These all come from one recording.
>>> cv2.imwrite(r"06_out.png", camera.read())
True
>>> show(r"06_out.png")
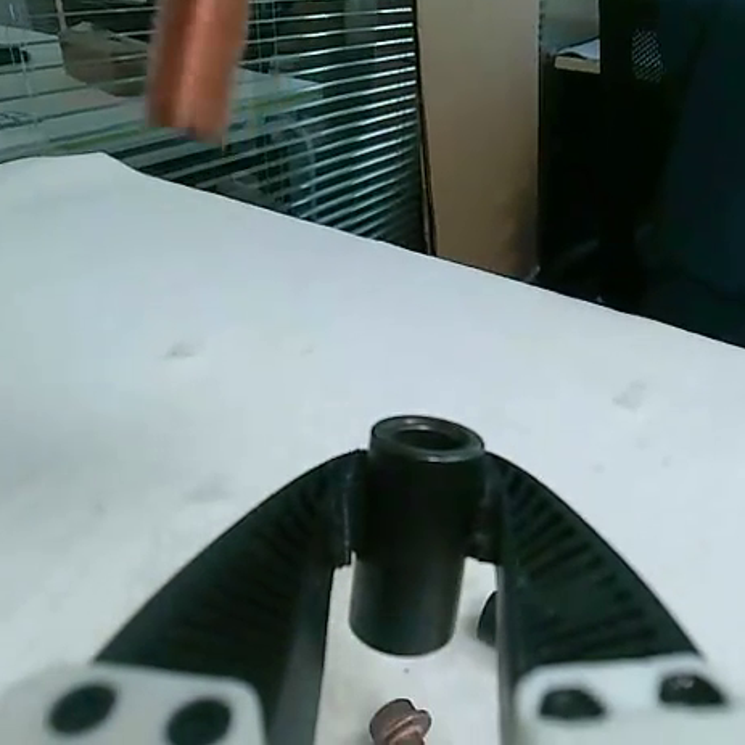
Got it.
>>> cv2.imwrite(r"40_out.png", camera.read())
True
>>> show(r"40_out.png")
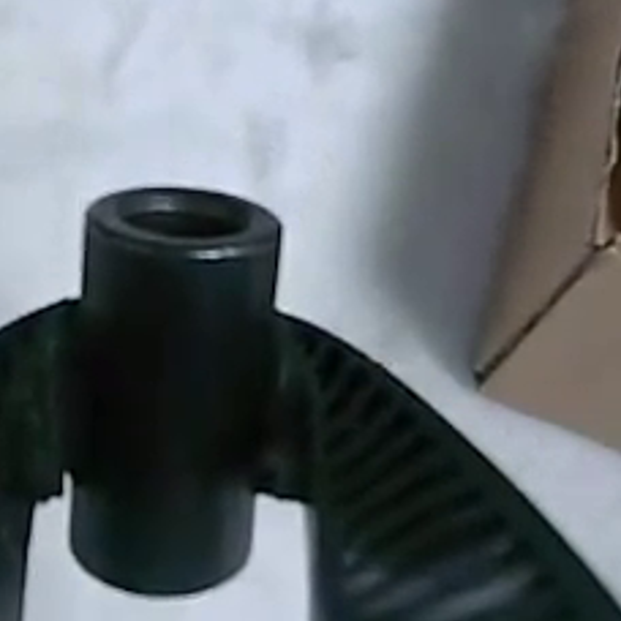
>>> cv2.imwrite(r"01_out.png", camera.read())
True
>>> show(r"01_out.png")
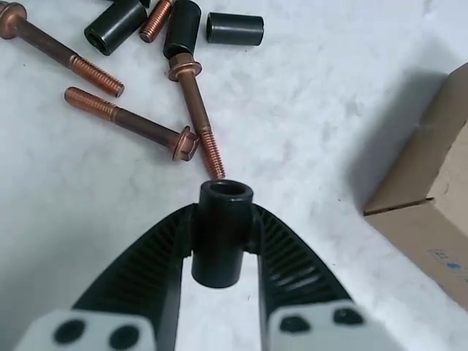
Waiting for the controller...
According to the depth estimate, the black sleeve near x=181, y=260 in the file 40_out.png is 116 millimetres from the camera.
